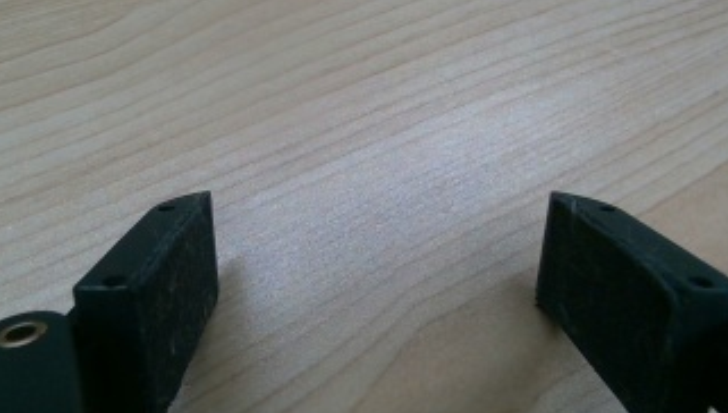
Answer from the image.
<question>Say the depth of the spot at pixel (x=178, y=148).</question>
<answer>About 4.8 in.</answer>
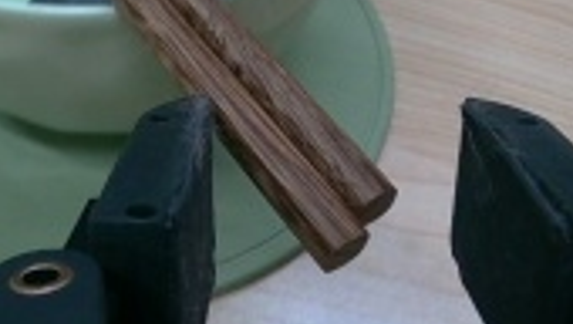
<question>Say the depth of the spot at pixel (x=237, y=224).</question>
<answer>About 6.9 in.</answer>
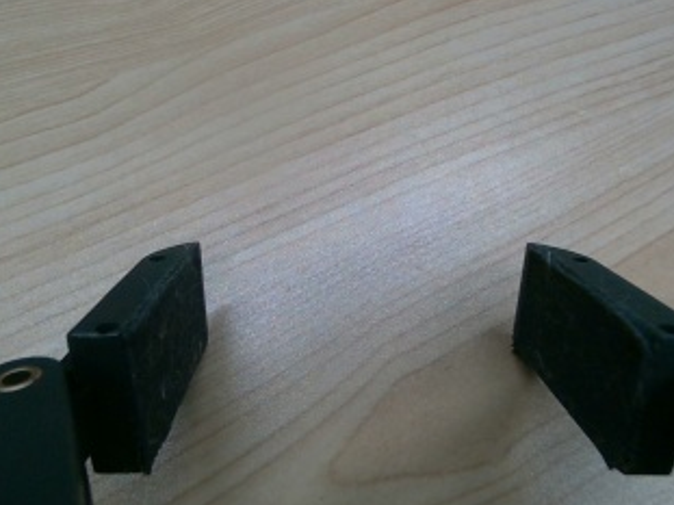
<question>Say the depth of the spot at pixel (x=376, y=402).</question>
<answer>About 4.0 in.</answer>
